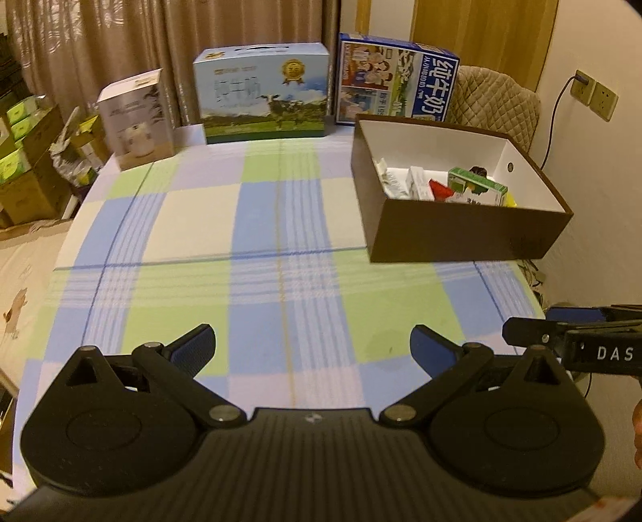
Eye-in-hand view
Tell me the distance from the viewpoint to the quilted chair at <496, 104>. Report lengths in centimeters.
67.7cm.
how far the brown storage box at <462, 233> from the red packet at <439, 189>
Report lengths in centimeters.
13.0cm.
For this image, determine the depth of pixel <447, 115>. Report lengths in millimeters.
690mm.
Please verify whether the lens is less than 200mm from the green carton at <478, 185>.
No.
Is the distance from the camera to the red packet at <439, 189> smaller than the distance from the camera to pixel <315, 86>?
Yes.
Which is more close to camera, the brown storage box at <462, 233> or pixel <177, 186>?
The brown storage box at <462, 233>.
